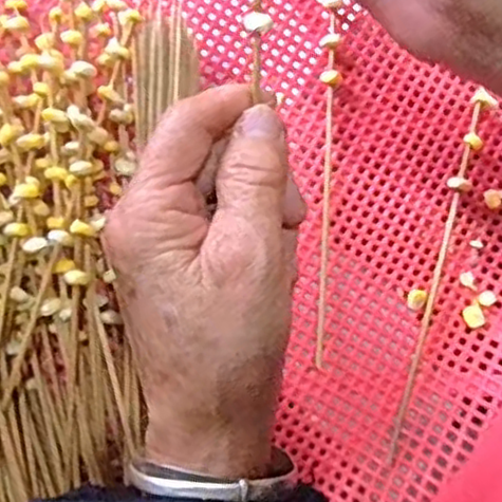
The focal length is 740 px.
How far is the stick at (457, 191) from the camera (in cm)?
35.7
